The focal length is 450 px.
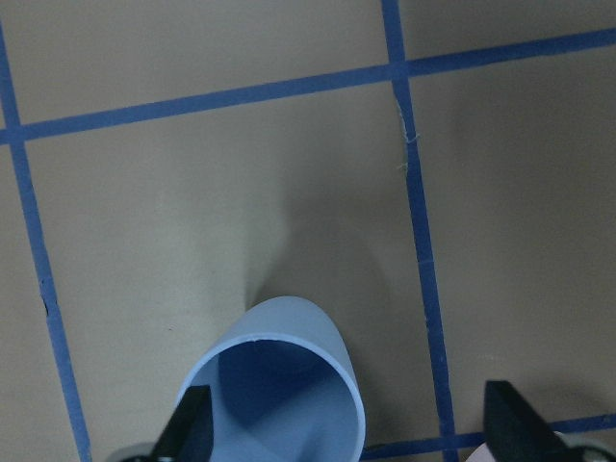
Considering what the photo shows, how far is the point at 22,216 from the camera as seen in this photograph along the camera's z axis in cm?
24.4

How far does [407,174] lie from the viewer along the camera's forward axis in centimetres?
23.7

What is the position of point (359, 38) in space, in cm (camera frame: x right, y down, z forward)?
(2.5, -9.9, 22.8)

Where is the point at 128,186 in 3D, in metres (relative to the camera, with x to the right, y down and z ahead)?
(-0.100, -0.026, 0.246)

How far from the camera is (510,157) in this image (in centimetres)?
23.5

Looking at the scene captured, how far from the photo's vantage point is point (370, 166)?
237 millimetres

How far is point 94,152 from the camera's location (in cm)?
24.1

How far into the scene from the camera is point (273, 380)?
10.10 inches

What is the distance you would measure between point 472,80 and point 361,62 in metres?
0.058

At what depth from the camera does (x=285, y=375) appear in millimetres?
260

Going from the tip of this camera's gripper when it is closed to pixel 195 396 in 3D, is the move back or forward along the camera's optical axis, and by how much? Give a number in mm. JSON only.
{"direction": "back", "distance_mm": 21}

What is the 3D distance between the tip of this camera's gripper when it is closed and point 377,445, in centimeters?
13.4

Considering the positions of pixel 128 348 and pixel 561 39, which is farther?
pixel 128 348

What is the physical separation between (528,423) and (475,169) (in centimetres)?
14.8

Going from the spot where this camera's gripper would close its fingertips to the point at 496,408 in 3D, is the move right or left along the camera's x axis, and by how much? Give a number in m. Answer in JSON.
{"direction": "right", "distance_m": 0.044}

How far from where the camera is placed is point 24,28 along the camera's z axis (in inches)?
9.08

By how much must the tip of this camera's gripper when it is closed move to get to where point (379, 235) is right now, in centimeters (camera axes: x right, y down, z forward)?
(2.5, -5.6, 8.4)

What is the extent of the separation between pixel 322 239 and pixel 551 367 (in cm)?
15.1

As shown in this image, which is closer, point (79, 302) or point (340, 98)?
point (340, 98)

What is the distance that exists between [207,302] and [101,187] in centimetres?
8.7

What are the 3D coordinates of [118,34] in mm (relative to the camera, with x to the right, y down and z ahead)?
(-100, -104, 232)

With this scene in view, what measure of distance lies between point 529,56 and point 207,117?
0.171m

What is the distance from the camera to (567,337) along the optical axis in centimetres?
25.3

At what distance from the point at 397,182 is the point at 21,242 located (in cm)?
20.8
